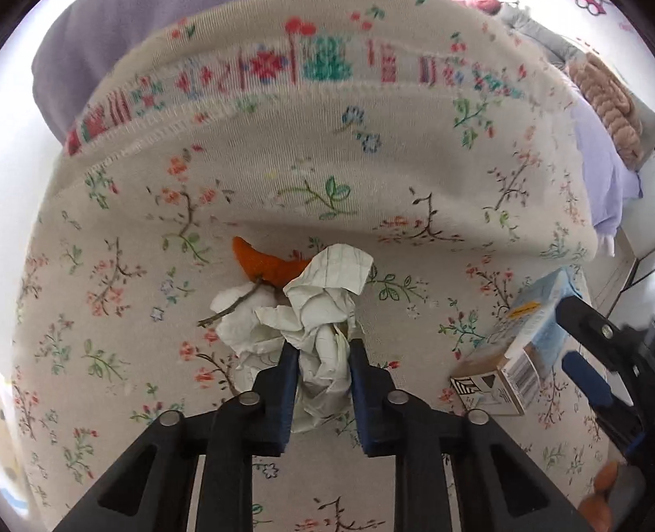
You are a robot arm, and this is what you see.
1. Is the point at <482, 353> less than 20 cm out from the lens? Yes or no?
Yes
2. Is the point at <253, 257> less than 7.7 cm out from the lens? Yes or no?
No
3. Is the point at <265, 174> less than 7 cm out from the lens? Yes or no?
No
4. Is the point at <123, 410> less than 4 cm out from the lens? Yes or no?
No
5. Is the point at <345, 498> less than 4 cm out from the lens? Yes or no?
No
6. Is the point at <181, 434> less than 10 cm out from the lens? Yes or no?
Yes
